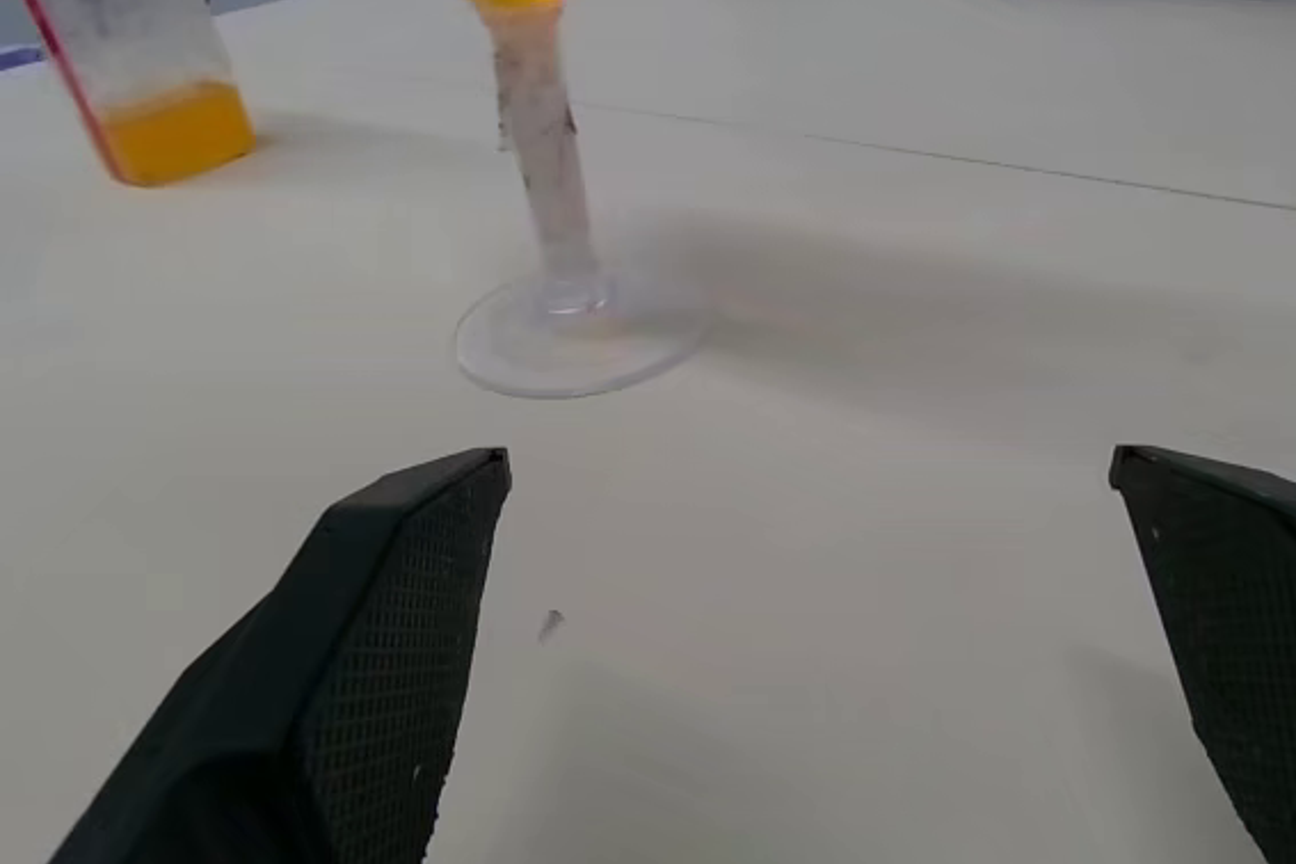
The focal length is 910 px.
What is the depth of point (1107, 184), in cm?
27.6
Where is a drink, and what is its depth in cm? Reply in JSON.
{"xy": [161, 140], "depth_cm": 36.2}
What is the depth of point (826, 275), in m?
0.244
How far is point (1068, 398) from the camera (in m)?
0.187
